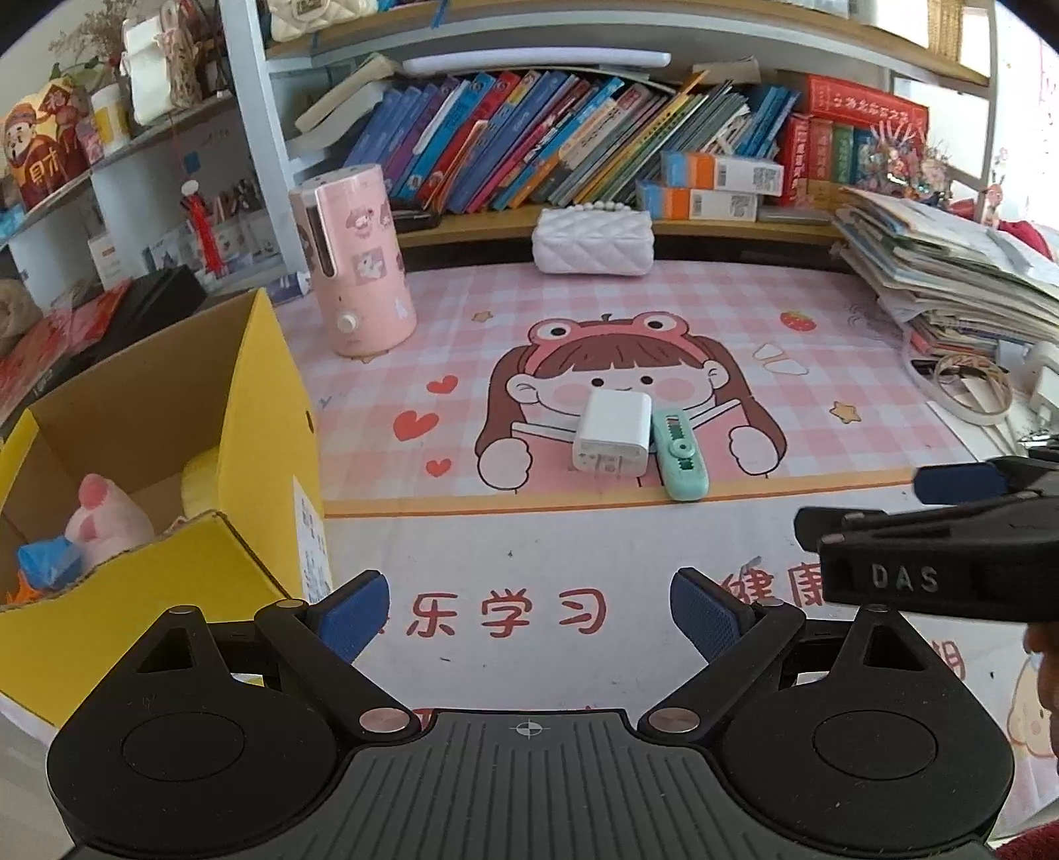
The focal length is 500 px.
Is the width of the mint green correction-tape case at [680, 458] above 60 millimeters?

No.

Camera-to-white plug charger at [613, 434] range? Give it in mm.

About 280 millimeters from the camera.

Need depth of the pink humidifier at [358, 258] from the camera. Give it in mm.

About 359 millimeters.

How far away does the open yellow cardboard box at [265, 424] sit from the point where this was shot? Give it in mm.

It's about 217 millimeters away.

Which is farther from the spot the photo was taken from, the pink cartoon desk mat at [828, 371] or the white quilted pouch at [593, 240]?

My answer is the white quilted pouch.

